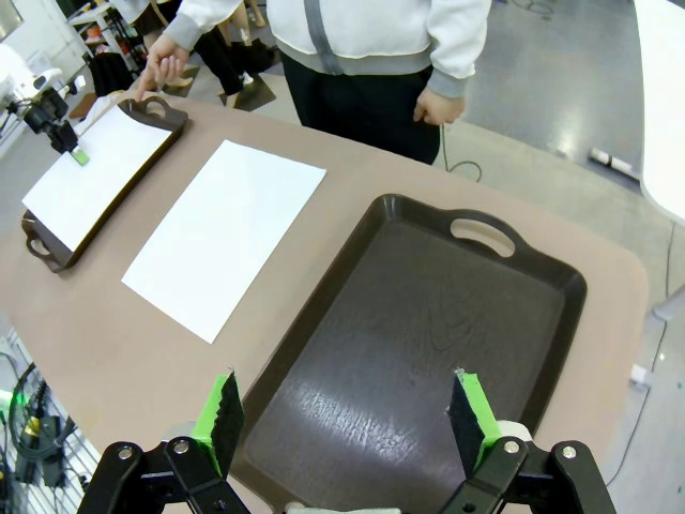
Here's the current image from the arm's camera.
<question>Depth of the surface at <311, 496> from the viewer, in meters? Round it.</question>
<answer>0.36 meters</answer>
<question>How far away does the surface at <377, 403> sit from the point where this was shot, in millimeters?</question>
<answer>395 millimeters</answer>
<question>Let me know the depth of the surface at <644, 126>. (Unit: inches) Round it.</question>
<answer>21 inches</answer>
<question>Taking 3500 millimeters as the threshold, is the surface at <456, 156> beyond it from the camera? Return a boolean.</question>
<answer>false</answer>
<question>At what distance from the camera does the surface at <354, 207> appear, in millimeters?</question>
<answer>522 millimeters</answer>
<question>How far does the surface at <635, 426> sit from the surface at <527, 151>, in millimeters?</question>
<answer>1319 millimeters</answer>
